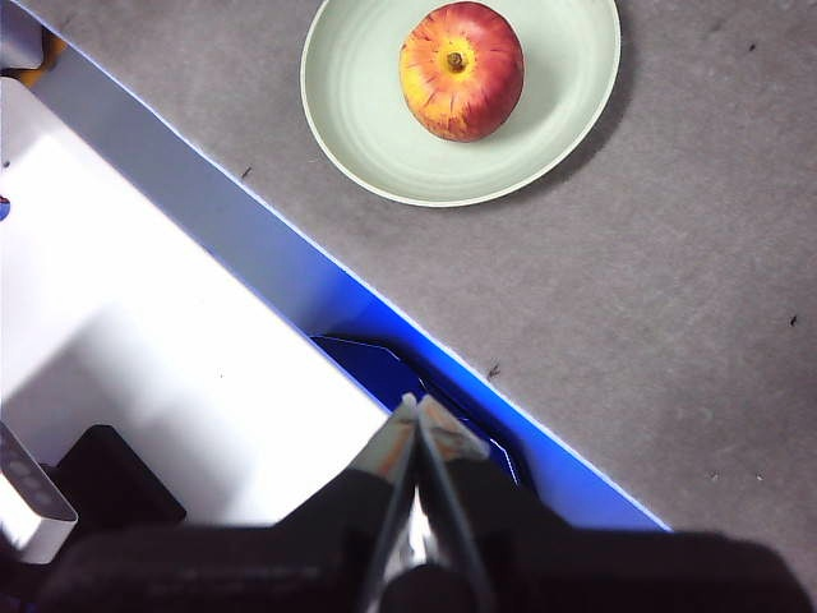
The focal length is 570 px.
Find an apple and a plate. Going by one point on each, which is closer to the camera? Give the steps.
Apple: at (461, 69), depth ≈ 31.7 cm
Plate: at (358, 115), depth ≈ 39.6 cm
Comparison: 31.7 < 39.6
Closer: apple
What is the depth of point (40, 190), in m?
0.435
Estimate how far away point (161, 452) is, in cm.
37.1
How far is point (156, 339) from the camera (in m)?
0.388
